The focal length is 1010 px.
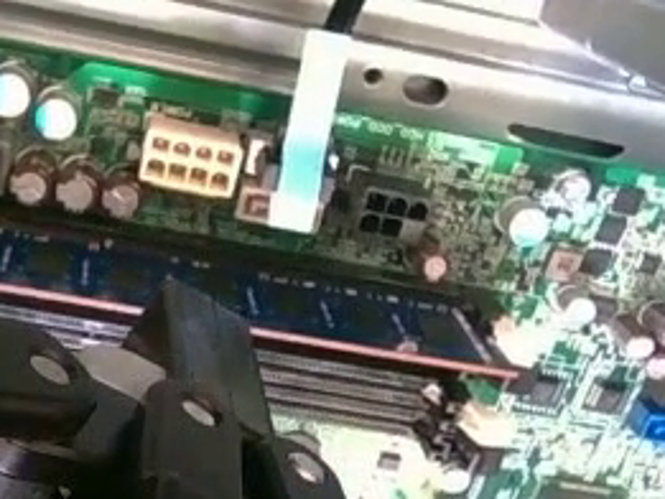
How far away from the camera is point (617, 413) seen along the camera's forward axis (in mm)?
243

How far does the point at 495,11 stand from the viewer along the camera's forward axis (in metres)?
0.220

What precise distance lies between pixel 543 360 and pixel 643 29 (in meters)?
0.084

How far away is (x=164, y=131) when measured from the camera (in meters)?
0.190

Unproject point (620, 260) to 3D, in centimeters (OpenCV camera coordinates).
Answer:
(6.0, 0.3, 22.9)

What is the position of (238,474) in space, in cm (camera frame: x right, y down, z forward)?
(-1.0, 2.5, 10.8)

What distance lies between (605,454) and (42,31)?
0.524 ft

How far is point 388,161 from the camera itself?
0.211 m

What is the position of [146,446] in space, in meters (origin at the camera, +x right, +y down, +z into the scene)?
(-0.020, 0.021, 0.104)

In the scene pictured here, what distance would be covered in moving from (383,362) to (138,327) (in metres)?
0.083

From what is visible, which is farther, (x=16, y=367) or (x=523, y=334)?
(x=523, y=334)

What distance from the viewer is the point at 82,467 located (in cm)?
10.5

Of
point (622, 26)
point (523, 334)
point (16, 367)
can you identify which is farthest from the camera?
point (523, 334)

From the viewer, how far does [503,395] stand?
0.775ft

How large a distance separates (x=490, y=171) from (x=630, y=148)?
3.3 cm

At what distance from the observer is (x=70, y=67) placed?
19.3cm

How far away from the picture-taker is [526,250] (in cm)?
22.4

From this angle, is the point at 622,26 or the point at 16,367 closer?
the point at 16,367

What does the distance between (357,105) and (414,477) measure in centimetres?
8.9

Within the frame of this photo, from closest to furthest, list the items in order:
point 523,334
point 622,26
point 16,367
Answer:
point 16,367, point 622,26, point 523,334

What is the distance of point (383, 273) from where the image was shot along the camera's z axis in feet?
0.724

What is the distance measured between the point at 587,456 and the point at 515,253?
0.058 metres
